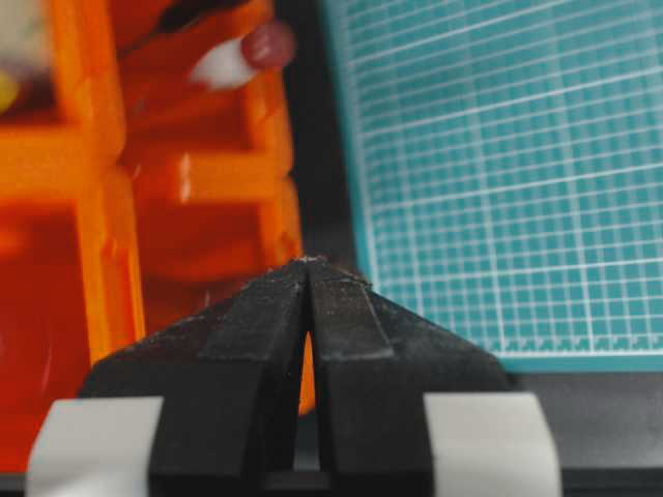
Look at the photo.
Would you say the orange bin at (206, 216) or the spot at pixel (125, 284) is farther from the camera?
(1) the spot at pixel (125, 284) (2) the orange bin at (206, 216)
2
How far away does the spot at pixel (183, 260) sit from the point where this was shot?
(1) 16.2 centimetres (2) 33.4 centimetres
2
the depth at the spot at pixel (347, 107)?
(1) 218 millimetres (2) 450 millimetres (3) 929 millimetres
2
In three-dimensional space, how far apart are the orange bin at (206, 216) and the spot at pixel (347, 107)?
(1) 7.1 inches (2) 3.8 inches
1
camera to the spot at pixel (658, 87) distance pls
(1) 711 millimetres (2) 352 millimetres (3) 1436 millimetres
2
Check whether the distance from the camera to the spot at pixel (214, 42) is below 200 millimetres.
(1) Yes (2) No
2
